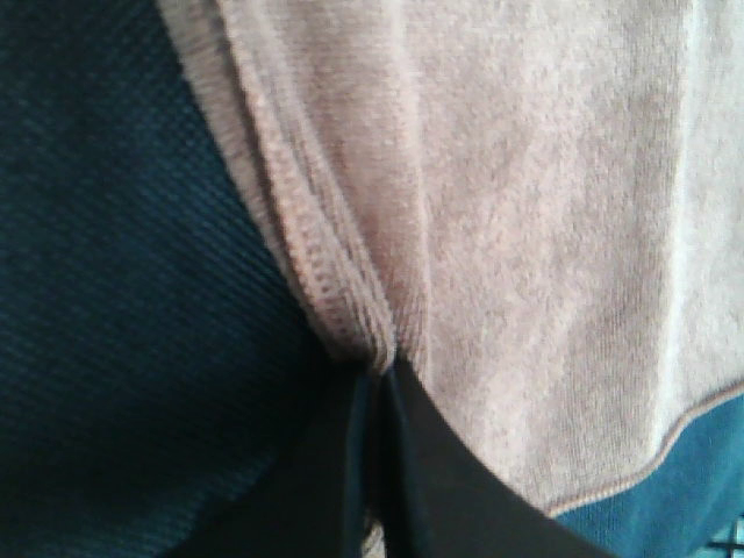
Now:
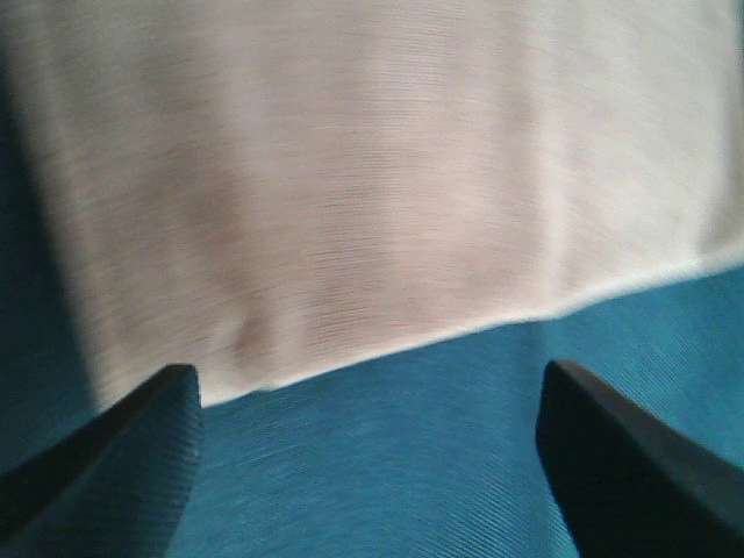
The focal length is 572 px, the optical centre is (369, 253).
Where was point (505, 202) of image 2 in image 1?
out of view
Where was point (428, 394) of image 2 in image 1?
out of view
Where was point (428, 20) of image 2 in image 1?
out of view
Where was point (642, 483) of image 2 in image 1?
on the gripper
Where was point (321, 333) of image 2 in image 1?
out of view
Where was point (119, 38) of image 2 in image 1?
out of view
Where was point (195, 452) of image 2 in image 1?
on the gripper
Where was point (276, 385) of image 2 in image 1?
out of view
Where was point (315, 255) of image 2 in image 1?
out of view
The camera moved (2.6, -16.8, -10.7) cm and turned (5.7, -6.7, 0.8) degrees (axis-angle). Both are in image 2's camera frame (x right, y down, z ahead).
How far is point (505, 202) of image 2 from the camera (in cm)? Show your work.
Match in image 1: out of view, so can't triangulate
Depth by eye ~ 21.9 cm
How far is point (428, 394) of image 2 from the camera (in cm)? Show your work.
Match in image 1: out of view, so can't triangulate
Depth by eye ~ 21.1 cm
